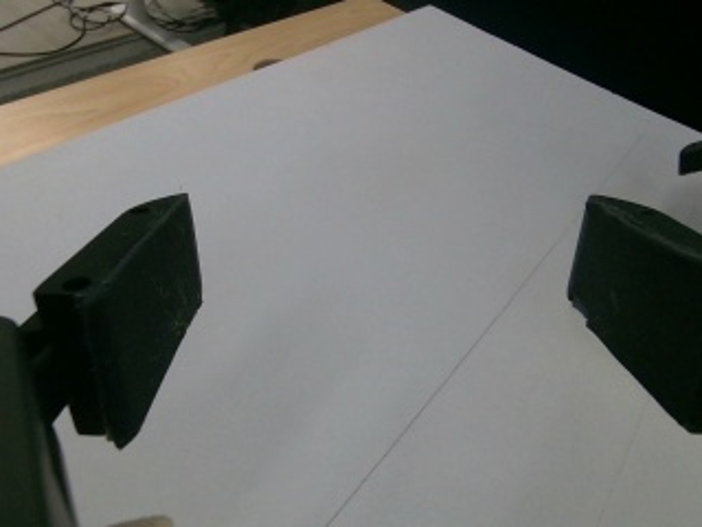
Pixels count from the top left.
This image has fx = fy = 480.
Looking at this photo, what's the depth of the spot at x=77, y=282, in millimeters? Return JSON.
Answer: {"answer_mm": 71}
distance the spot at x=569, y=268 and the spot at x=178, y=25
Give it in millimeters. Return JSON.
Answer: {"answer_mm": 2096}
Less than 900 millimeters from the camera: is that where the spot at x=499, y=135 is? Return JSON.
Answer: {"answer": true}
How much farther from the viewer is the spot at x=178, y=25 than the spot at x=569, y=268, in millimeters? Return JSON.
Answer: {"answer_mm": 1636}
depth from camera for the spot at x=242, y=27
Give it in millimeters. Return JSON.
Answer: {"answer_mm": 1993}
